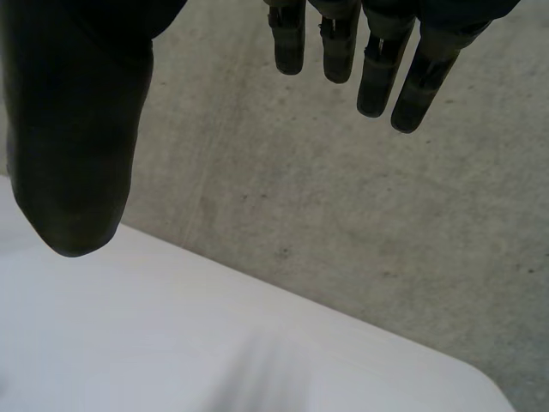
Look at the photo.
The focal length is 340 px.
Please tell me the depth of the spot at pixel (292, 128) as seen from the camera. I need it in millimeters.
Answer: The distance from the camera to the spot at pixel (292, 128) is 673 millimeters.
Please tell me the depth of the spot at pixel (355, 139) as seen from the camera. I need it in millimeters.
Answer: The distance from the camera to the spot at pixel (355, 139) is 642 millimeters.
Please tell me the depth of the spot at pixel (542, 305) as seen from the camera. I need it in millimeters.
Answer: The distance from the camera to the spot at pixel (542, 305) is 597 millimeters.
Please tell me the depth of the spot at pixel (544, 262) as seen from the camera. I need it in millimeters.
Answer: The distance from the camera to the spot at pixel (544, 262) is 585 millimeters.
Please tell me the depth of the spot at pixel (147, 119) as seen from the camera. I need it in millimeters.
Answer: The distance from the camera to the spot at pixel (147, 119) is 767 millimeters.
Please tell me the depth of the spot at pixel (544, 253) as seen from the camera. I need it in millimeters.
Answer: The distance from the camera to the spot at pixel (544, 253) is 582 millimeters.
Tell me the distance between the camera and the spot at pixel (246, 254). I need it in millimeters.
Answer: The spot at pixel (246, 254) is at a depth of 740 millimeters.
How far is it from the spot at pixel (544, 253) over to the spot at pixel (542, 305)? I need it in millimeters.
Answer: A string stretched from the spot at pixel (544, 253) to the spot at pixel (542, 305) would measure 96 millimeters.
